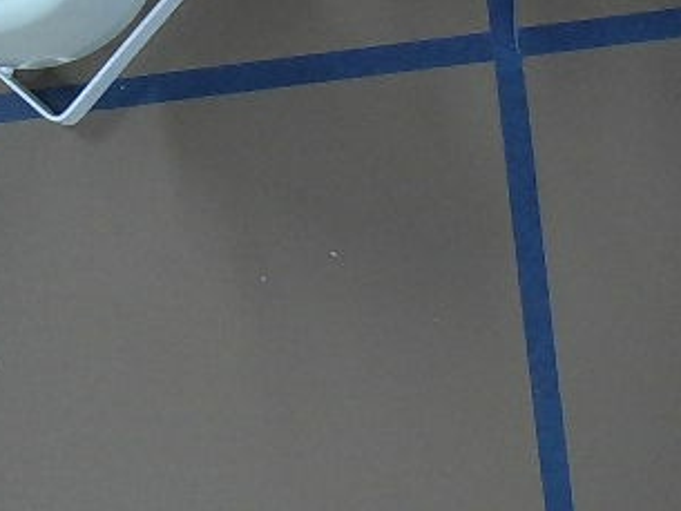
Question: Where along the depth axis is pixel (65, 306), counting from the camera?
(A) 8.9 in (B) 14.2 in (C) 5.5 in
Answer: (B) 14.2 in

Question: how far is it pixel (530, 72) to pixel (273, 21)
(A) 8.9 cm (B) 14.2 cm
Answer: (A) 8.9 cm

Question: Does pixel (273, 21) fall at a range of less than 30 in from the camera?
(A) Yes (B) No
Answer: (A) Yes

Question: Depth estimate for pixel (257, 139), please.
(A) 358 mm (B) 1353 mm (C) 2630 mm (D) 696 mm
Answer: (A) 358 mm

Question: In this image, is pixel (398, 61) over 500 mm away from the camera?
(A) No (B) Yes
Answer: (A) No

